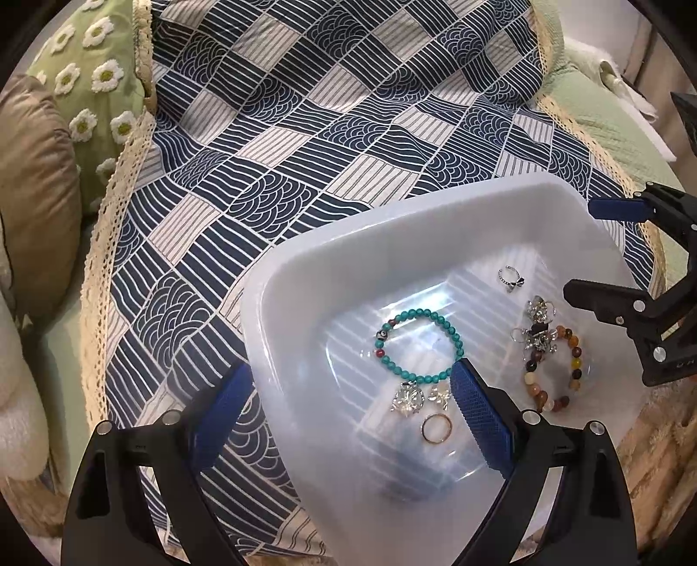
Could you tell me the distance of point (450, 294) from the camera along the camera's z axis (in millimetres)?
201

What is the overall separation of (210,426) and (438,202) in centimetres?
16.1

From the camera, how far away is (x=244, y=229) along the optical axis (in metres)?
0.232

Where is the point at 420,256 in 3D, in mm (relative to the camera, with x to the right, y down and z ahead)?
(50, -23, 179)

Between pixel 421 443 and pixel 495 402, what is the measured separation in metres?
0.106

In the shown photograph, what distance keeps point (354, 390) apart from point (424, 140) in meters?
0.296

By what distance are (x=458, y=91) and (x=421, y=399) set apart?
480mm

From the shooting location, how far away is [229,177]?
0.268 meters

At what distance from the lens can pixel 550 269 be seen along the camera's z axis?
206 mm

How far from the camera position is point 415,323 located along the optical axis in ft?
0.632

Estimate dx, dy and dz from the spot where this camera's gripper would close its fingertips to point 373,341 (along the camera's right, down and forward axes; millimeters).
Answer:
(19, 2, 58)

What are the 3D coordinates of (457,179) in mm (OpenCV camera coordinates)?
(120, -120, 257)

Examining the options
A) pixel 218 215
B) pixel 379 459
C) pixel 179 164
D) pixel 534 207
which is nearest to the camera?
pixel 379 459

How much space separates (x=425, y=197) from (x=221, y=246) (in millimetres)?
179

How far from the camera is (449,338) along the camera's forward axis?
0.613 ft

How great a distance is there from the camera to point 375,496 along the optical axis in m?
0.143

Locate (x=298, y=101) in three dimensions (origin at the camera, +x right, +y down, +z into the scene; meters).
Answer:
(-0.074, -0.283, 0.325)

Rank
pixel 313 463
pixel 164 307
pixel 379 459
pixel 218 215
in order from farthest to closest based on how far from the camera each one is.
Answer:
pixel 218 215, pixel 164 307, pixel 379 459, pixel 313 463

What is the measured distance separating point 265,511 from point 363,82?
516 mm

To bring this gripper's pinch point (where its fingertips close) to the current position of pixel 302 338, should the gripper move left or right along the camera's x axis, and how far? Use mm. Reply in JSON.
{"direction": "left", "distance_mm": 28}

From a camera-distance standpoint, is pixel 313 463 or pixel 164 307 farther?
pixel 164 307

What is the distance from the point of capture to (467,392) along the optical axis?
94 mm

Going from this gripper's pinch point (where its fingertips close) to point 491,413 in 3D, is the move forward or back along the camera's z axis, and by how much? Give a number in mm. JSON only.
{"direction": "back", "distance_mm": 58}

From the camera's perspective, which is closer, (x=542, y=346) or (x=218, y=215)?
(x=542, y=346)

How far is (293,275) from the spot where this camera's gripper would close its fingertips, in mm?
53

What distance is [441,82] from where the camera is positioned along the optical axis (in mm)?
329

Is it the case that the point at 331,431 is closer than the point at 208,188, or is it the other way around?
the point at 331,431
